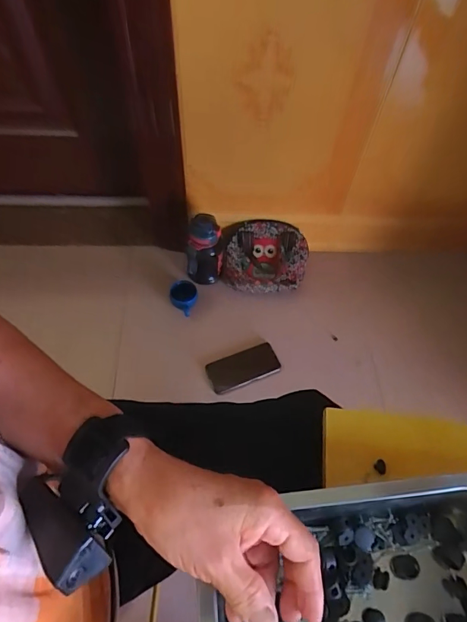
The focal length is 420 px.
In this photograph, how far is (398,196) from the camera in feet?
3.38

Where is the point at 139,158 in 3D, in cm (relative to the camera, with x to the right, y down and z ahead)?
(-24.9, -40.8, 111.1)

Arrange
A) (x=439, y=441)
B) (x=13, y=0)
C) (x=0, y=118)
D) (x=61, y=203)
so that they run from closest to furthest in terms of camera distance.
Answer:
(x=439, y=441)
(x=13, y=0)
(x=0, y=118)
(x=61, y=203)

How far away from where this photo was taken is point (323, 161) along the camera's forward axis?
3.070 feet

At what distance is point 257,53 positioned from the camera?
0.68m

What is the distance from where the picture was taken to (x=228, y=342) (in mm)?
974

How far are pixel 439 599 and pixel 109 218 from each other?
1.15 metres

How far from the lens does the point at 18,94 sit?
0.96 m

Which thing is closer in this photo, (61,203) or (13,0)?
(13,0)

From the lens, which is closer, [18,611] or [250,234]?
[18,611]

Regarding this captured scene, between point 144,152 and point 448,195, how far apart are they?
0.79m

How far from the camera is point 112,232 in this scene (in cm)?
123.8

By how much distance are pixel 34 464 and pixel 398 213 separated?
101.7cm

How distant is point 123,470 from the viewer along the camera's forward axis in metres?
0.25

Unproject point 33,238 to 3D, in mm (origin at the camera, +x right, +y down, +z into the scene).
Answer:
(-602, -219, 1274)

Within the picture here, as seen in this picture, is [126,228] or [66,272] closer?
[66,272]

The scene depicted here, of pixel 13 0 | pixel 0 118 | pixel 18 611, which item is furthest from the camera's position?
pixel 0 118

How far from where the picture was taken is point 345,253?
113.7 centimetres

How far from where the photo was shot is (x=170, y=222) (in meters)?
1.20

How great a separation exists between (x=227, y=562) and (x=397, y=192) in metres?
0.99

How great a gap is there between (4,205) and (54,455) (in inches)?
44.62

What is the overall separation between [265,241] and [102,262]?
42.6 centimetres

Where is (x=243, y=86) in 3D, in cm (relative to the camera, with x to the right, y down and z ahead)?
(2.0, -41.4, 75.4)
